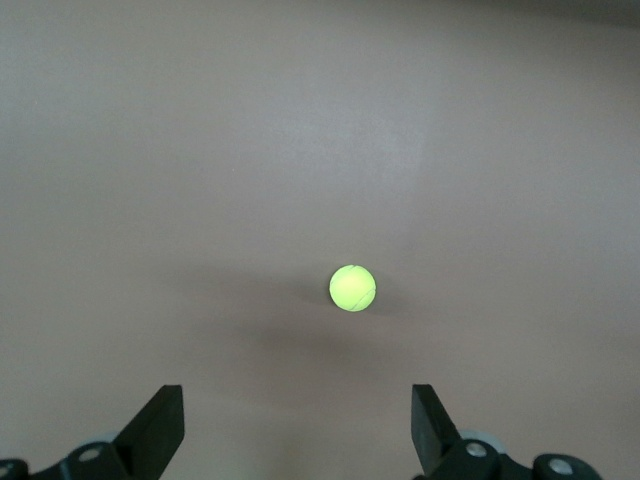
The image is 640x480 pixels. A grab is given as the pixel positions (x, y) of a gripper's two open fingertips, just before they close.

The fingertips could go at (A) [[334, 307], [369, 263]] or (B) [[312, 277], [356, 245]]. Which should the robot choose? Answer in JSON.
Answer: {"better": "A", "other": "misses"}

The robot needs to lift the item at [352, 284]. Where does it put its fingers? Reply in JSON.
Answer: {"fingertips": [[323, 292], [380, 278]]}

